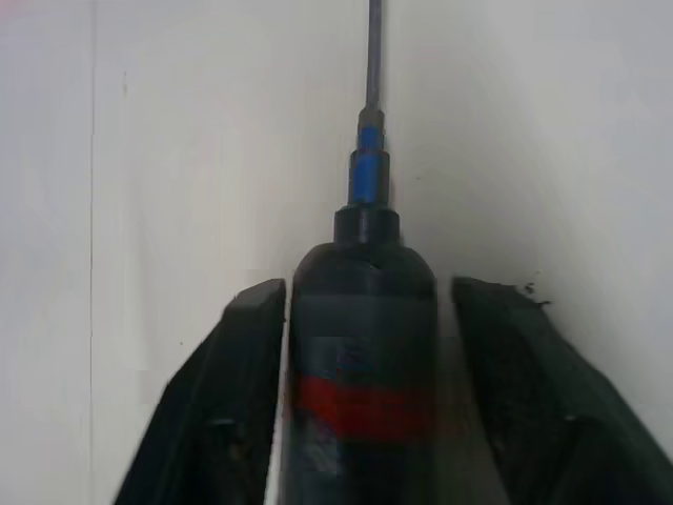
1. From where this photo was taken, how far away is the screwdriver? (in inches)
3
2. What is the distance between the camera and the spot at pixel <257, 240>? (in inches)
5
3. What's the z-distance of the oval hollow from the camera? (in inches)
no oval hollow in this image
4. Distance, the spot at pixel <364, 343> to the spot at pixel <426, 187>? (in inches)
2
